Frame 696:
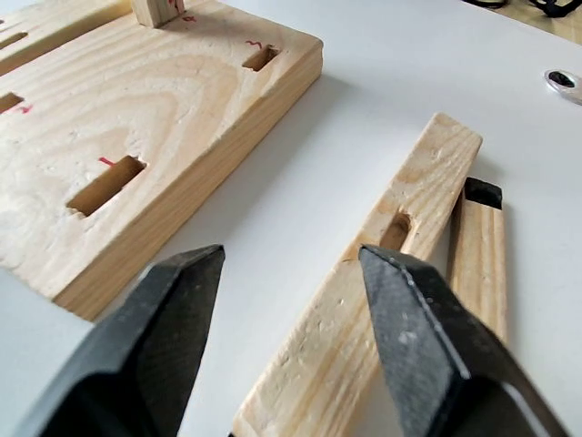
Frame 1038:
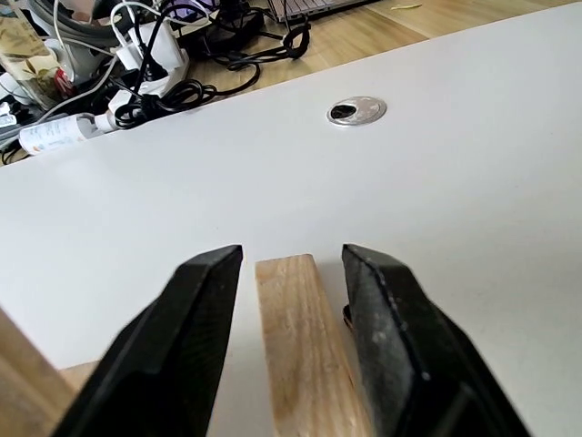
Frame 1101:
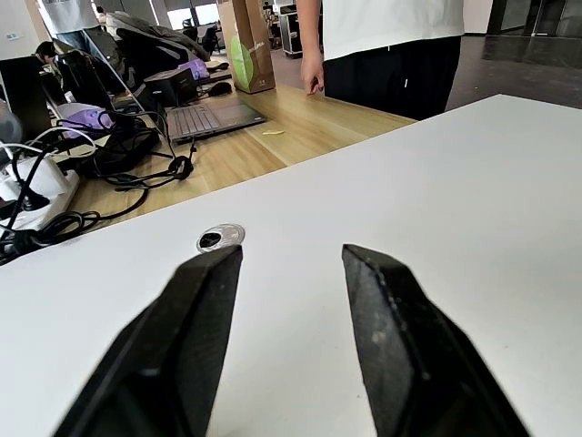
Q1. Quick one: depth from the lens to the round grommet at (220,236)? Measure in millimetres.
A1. 349 millimeters

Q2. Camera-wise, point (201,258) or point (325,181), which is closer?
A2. point (201,258)

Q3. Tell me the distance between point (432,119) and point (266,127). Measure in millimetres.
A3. 383 millimeters

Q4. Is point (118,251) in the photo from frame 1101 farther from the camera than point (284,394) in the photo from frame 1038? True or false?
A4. true

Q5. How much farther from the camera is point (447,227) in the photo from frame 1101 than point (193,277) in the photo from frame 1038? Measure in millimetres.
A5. 239 millimeters

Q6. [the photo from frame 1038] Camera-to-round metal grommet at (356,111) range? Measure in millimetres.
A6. 291 millimeters

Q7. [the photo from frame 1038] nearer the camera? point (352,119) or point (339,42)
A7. point (352,119)

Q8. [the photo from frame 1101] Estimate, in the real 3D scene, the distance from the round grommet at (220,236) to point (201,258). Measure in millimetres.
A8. 278 millimeters

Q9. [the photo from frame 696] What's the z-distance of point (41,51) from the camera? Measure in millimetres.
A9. 190 millimeters

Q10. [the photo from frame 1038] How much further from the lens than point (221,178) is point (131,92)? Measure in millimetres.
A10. 142 millimeters

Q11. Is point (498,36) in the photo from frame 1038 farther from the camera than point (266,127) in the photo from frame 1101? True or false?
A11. false

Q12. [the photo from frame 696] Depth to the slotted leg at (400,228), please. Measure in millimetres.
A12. 143 millimeters

